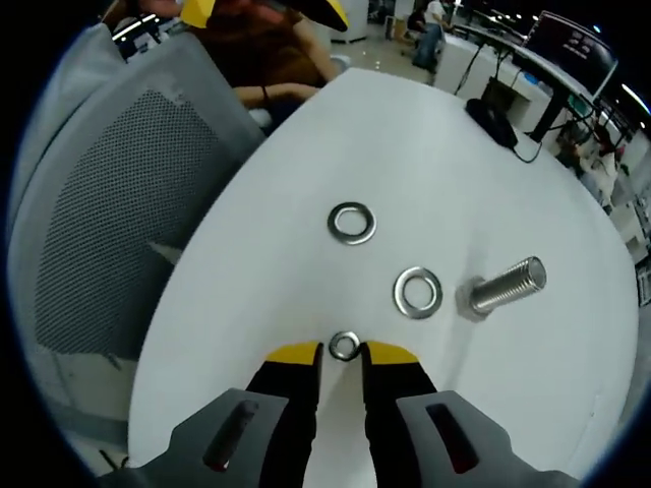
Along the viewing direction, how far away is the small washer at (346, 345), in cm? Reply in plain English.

From the viewpoint of this photo, the small washer at (346, 345) is 12.4 centimeters away.

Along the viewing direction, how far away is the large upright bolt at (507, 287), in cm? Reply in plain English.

From the viewpoint of this photo, the large upright bolt at (507, 287) is 9.0 centimeters away.

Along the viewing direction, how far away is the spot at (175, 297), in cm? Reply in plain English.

From the viewpoint of this photo, the spot at (175, 297) is 13.3 centimeters away.

